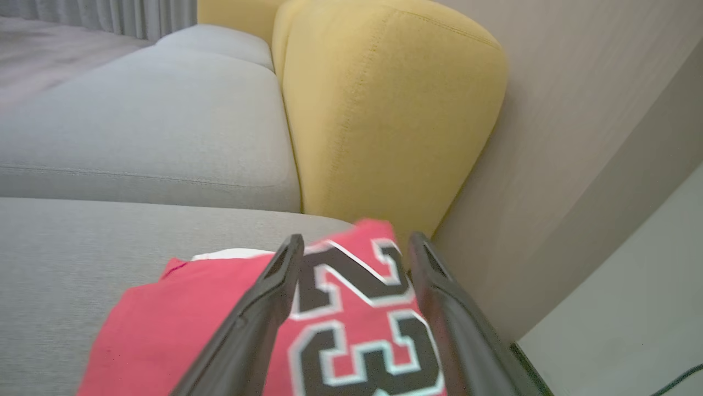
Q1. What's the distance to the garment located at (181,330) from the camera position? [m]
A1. roughly 0.171 m

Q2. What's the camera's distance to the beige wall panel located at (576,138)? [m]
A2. roughly 0.380 m

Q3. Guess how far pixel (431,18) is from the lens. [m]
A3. roughly 0.380 m

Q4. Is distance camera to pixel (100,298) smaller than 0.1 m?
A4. no

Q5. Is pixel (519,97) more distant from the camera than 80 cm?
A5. no

